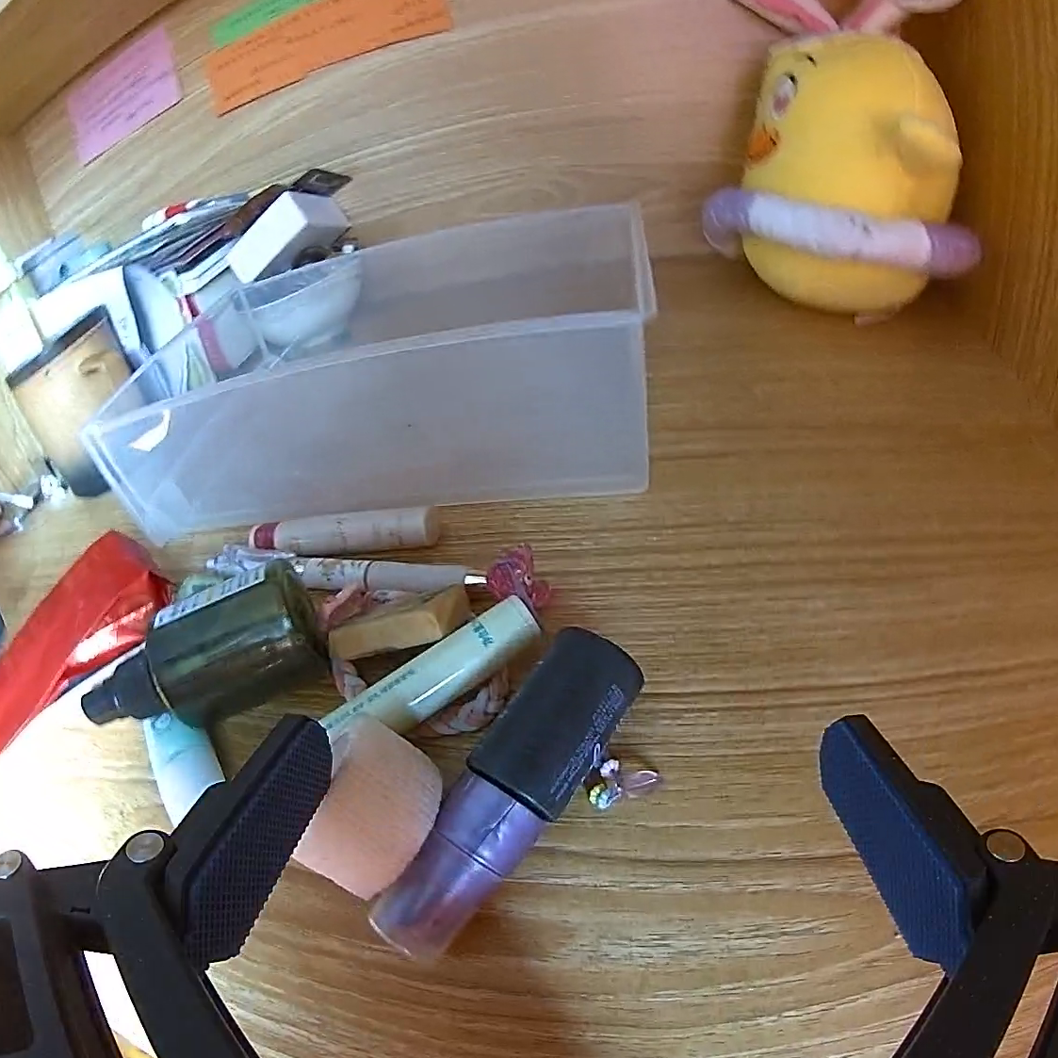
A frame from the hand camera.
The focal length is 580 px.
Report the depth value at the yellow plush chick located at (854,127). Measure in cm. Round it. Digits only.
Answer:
20
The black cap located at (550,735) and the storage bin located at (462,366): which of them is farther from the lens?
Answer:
storage bin
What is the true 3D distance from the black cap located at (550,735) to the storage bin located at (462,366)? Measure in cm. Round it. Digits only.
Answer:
12
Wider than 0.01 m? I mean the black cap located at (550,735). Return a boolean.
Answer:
true
